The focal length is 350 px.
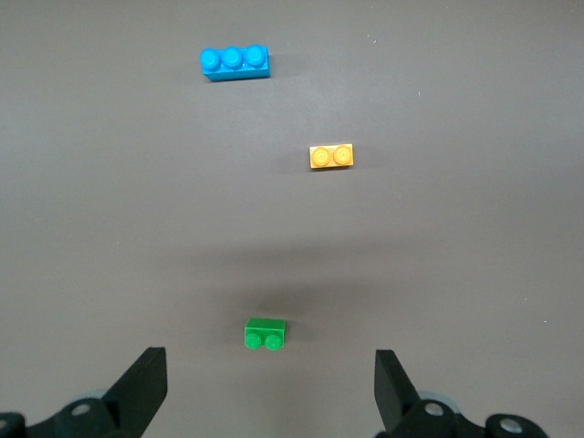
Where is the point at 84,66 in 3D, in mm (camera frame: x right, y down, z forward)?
(-325, -242, 541)

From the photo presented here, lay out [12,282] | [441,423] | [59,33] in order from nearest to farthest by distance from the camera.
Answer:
[441,423] → [59,33] → [12,282]

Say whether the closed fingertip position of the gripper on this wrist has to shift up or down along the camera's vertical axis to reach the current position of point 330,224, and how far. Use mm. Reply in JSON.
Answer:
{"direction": "up", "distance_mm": 59}

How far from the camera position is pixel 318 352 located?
23.96 inches

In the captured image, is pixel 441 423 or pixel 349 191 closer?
pixel 441 423

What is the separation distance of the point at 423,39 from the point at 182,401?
72.2 cm

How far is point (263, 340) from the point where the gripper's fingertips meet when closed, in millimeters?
427

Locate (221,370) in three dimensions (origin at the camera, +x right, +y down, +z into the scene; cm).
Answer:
(-12.9, 26.0, 61.9)

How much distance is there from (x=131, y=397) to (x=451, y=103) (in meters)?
0.566

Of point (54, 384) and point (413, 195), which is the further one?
point (54, 384)

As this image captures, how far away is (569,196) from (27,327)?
36.69 inches

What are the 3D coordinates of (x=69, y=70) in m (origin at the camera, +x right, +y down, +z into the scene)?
(-0.348, -0.236, 0.542)

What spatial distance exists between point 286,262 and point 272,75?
29.4cm

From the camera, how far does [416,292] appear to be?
0.587m

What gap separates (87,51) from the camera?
0.537m

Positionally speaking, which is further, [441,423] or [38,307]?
[38,307]

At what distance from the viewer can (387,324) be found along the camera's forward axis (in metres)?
0.597

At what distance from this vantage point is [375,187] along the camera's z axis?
0.561 meters

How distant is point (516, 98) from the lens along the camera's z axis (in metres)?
0.534

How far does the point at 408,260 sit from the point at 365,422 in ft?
1.000

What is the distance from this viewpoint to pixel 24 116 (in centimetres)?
55.5

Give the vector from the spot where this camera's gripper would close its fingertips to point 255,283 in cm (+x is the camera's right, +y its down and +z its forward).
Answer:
(-5.5, 3.8, 42.7)

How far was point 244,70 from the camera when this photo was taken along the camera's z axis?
1.650 ft

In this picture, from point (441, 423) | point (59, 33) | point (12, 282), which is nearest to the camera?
point (441, 423)

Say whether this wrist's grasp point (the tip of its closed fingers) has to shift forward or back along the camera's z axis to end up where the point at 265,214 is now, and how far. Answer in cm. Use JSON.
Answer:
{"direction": "forward", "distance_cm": 40.8}

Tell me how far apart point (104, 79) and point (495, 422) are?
24.87 inches

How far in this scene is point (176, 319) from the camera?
605mm
